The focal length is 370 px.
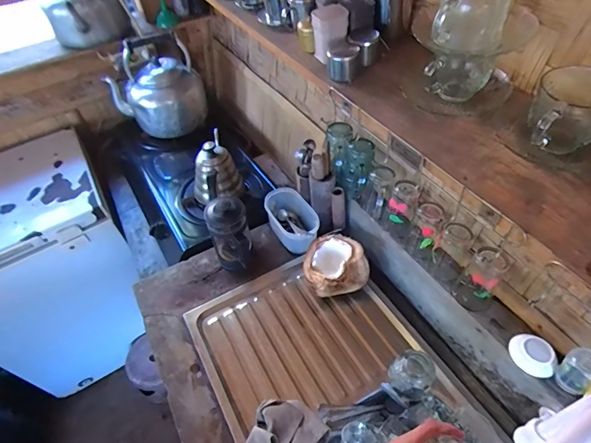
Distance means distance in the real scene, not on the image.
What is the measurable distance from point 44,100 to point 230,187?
0.900m

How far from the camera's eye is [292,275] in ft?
2.897

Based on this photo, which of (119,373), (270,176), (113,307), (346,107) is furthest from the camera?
(119,373)

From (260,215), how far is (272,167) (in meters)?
0.249

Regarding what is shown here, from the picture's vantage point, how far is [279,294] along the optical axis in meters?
0.859

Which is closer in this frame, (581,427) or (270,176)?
(581,427)

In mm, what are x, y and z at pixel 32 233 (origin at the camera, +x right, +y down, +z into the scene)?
(-762, 35, 1085)

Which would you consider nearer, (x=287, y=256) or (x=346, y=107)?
(x=346, y=107)

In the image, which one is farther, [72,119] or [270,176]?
[72,119]

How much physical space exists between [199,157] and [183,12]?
2.292 feet

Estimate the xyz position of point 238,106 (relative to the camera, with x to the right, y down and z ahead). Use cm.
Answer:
(-22.6, -45.9, 149.1)

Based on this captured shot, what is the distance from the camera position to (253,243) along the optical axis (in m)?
0.926

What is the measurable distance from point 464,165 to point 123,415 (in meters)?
1.658

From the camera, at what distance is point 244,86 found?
1.379 m

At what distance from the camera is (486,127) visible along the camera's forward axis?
0.476 metres

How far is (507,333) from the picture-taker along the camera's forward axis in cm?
63.6

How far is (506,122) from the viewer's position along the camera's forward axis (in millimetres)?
477

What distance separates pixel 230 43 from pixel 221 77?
23.1cm

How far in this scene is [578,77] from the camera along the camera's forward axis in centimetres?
41.6

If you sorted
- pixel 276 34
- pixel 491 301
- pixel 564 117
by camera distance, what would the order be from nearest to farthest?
pixel 564 117 < pixel 491 301 < pixel 276 34

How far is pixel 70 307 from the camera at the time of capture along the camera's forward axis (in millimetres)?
1320

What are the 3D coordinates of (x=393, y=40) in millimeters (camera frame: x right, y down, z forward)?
(172, -317, 655)

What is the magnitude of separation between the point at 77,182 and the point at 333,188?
0.897 metres
